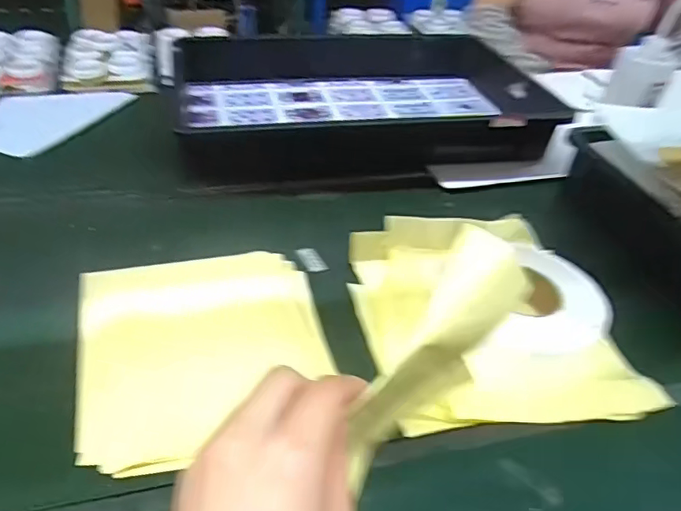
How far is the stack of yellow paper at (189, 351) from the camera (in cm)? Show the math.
Edge pixels: (76, 364), (336, 366)
True size ≈ 24.7 cm
Apparent size = √((336 − 76)² + (366 − 364)²) = 260 px
Focal length ≈ 530 px
Distance from the camera = focal length × true size ÷ apparent size = 530 × 24.7 ÷ 260 = 50.4 cm
